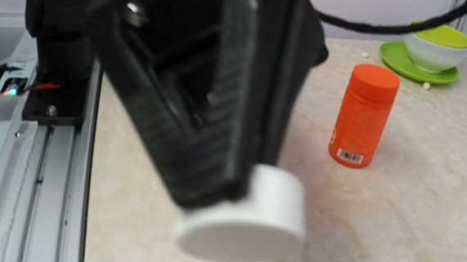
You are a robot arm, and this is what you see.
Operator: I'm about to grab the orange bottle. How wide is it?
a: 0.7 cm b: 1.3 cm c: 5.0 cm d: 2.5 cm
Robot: c
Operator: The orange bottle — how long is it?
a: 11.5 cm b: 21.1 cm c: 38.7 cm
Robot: a
